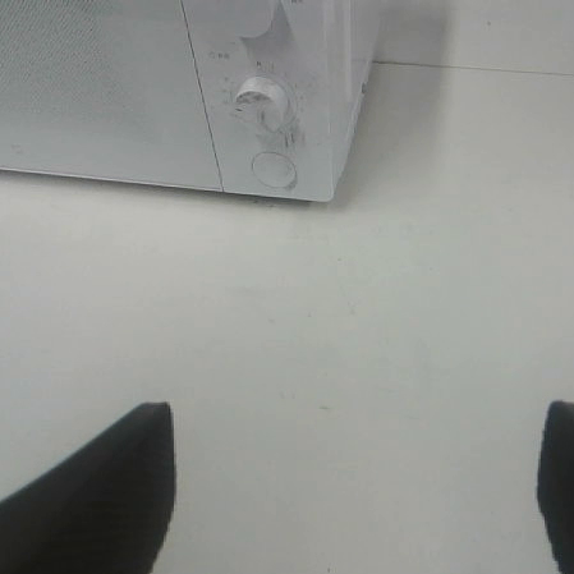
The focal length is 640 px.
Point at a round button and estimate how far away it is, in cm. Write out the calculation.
Position in the image: (274, 169)
Opposite edges: (253, 170), (295, 170)
Apparent size = 295 - 253 = 42 px
Physical size ~ 3.4 cm
Distance = focal length * physical size / apparent size = 640 * 3.4 / 42 = 51.8 cm
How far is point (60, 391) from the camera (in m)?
0.430
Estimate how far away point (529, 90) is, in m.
0.655
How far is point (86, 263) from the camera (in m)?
0.505
